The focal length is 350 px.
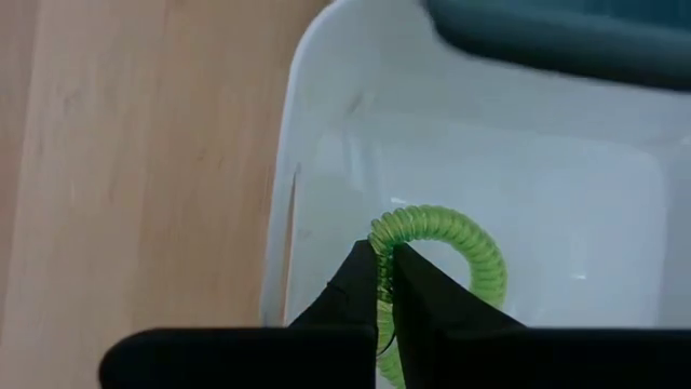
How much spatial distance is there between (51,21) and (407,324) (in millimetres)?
173

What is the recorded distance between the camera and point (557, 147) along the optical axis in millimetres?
158

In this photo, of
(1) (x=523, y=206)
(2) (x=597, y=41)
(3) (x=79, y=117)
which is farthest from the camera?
(1) (x=523, y=206)

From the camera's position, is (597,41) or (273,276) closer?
(597,41)

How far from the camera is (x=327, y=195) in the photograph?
0.484ft

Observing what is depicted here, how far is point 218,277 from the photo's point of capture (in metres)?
0.145

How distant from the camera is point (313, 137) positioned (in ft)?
0.482

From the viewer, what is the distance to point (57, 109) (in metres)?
0.137

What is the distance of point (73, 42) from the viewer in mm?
138

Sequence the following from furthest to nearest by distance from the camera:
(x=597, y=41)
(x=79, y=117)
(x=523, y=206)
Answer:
(x=523, y=206) → (x=79, y=117) → (x=597, y=41)

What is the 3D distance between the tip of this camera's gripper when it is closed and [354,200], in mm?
44

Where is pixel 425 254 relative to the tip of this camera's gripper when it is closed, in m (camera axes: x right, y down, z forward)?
(0.024, 0.007, 0.042)

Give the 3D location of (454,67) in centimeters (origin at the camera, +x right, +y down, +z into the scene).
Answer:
(4.6, -5.5, 15.0)

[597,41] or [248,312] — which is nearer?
[597,41]

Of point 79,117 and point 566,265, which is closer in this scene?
point 79,117

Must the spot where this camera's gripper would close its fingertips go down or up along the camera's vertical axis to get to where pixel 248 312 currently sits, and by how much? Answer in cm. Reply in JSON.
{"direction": "down", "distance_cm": 3.0}

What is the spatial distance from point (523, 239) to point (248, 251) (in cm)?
12.2

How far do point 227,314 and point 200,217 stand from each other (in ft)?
0.138

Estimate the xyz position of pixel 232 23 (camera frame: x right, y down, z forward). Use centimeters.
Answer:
(-4.8, -7.3, 14.6)

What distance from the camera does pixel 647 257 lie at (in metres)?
0.167

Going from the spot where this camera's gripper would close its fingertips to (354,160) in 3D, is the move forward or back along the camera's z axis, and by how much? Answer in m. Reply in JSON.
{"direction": "forward", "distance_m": 0.040}

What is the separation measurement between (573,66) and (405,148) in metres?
0.068

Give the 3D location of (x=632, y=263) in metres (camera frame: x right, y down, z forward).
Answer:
(0.137, 0.032, 0.166)

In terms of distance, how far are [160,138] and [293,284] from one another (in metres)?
0.081

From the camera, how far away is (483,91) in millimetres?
152

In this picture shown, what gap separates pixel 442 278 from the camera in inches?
3.11

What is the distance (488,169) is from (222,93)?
0.120 m
